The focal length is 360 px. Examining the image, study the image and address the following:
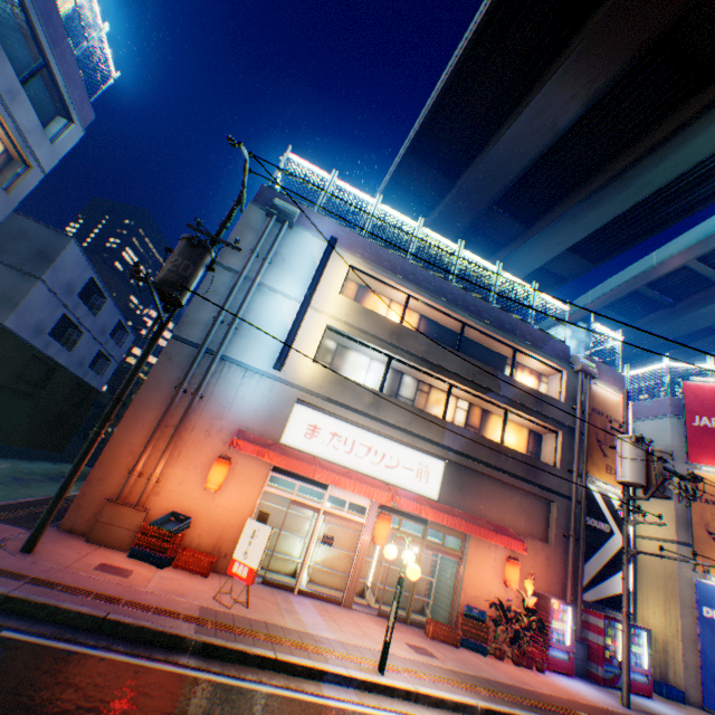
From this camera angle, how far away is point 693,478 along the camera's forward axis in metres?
10.9

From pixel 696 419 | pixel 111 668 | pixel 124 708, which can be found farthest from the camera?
pixel 696 419

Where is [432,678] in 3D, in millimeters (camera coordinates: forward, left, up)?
(7375, -1556, -6626)

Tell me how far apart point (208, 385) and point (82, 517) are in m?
4.50

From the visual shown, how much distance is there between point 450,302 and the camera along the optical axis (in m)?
15.6

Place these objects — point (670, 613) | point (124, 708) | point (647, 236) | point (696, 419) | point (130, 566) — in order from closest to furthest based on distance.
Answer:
point (124, 708), point (130, 566), point (670, 613), point (696, 419), point (647, 236)

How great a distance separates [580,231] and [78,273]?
33.1 metres

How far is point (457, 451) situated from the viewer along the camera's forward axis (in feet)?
44.4

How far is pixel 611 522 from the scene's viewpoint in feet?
48.7

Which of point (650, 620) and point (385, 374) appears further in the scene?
point (650, 620)

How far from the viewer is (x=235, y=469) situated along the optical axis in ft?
35.3

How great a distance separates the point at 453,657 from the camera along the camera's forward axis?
9352 mm

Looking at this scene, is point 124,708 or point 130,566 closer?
point 124,708

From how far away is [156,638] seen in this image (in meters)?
5.55

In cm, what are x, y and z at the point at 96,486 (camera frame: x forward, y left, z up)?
(949, 693, -343)

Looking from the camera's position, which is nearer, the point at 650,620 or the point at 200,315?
the point at 200,315

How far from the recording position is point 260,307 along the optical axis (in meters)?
12.5

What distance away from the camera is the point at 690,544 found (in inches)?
614

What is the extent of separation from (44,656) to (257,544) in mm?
4126

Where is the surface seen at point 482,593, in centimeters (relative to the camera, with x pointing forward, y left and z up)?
(1226, -427, -810)

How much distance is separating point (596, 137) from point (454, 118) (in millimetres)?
8245

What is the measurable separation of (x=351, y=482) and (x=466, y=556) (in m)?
5.32

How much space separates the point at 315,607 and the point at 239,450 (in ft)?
15.7
